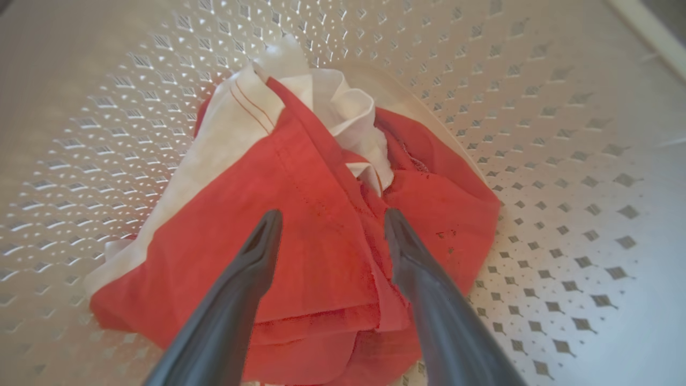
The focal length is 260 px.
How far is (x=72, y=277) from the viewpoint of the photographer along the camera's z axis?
0.151 m

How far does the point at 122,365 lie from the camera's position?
0.167m

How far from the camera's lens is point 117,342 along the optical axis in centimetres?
17.2

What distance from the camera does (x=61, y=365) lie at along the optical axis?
0.462 ft

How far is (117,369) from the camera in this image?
0.532ft

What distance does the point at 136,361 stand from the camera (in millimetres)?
173

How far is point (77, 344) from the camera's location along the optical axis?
152 mm

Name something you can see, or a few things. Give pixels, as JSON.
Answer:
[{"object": "clothing", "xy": [321, 177]}]
